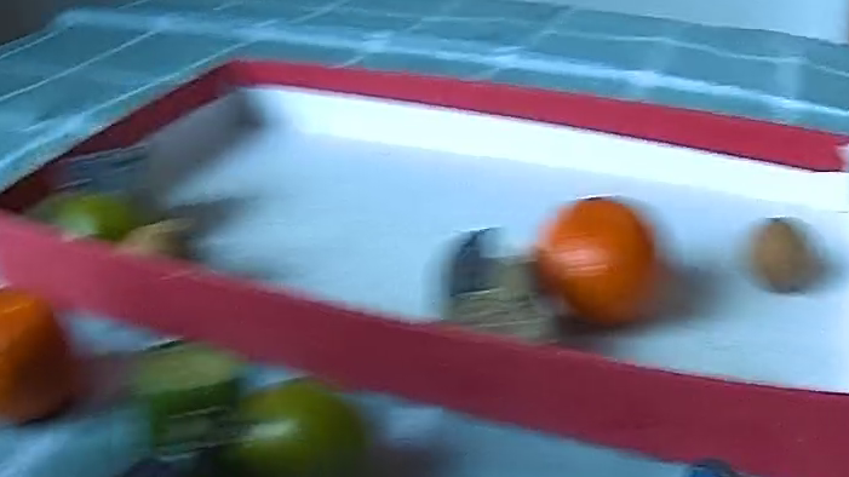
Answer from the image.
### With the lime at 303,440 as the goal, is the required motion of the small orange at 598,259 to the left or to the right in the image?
left

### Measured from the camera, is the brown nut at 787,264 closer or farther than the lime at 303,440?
farther

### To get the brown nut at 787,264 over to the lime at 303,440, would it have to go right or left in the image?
left

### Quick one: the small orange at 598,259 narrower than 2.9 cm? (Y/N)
N

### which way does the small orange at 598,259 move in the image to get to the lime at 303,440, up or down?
down

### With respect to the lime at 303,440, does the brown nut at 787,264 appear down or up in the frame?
up

